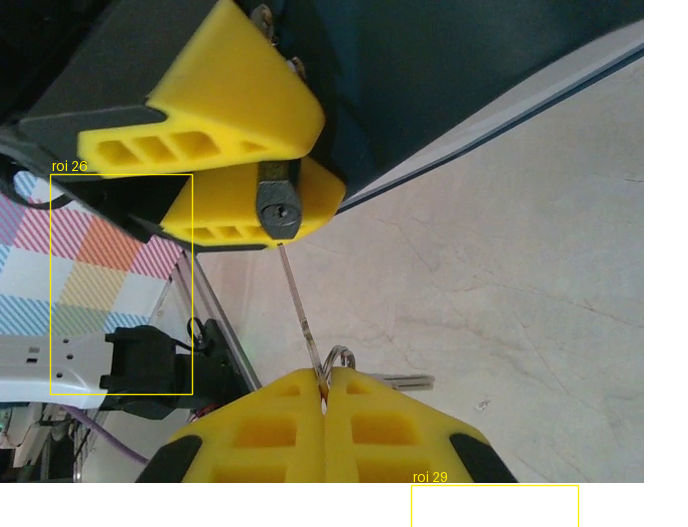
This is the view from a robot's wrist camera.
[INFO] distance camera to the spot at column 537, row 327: 25 centimetres
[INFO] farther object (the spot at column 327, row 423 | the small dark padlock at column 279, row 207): The small dark padlock at column 279, row 207
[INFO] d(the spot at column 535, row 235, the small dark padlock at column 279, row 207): 22 centimetres
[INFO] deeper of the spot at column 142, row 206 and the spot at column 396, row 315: The spot at column 396, row 315
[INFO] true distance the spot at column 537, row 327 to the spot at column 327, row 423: 23 centimetres
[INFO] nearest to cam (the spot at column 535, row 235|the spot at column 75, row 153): The spot at column 75, row 153
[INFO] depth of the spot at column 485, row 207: 30 centimetres
